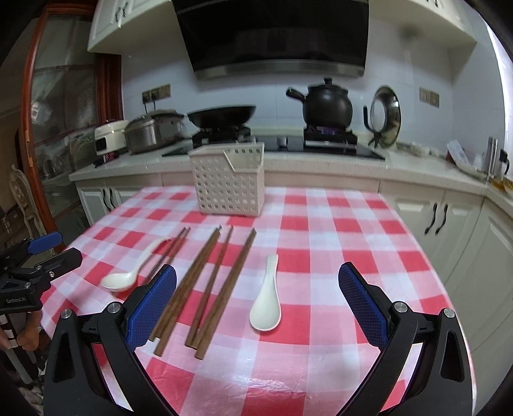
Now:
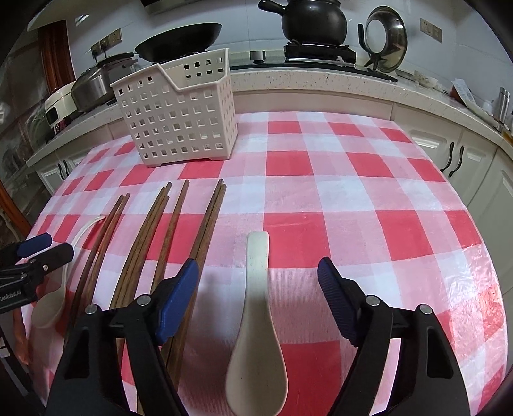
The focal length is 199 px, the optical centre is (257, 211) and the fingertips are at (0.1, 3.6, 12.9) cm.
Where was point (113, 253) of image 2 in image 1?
[180, 258]
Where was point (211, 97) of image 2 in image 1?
[253, 179]
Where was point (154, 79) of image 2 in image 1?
[220, 160]
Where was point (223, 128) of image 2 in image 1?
[257, 198]
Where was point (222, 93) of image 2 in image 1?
[259, 176]
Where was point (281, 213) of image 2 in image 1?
[286, 249]
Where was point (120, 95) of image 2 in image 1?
[193, 163]
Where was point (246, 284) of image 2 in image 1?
[264, 276]
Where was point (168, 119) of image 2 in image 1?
[224, 187]
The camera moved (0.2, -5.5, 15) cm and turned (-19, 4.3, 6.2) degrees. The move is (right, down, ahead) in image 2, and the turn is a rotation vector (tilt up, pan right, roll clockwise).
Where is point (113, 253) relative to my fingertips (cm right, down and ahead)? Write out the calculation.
In image 1: (180, 258)
Lens distortion: too large to triangulate
Depth by eye ≈ 16.6 cm
Right of the camera ≈ -15.4 cm
Down from the camera ≈ 4.4 cm
Offset = (right, down, depth) - fingertips = (-15.4, 4.4, 16.6) - (0.1, 3.6, 12.9) = (-15.5, 0.8, 3.7) cm
If I closed now, would that point be between the fingertips? no
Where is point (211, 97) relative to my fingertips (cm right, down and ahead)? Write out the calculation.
In image 1: (253, 179)
Lens distortion: too large to triangulate
Depth by eye ≈ 19.2 cm
Right of the camera ≈ -5.3 cm
Down from the camera ≈ -12.9 cm
Offset = (right, down, depth) - fingertips = (-5.3, -12.9, 19.2) - (0.1, 3.6, 12.9) = (-5.4, -16.5, 6.3) cm
If I closed now, would that point be between the fingertips? no
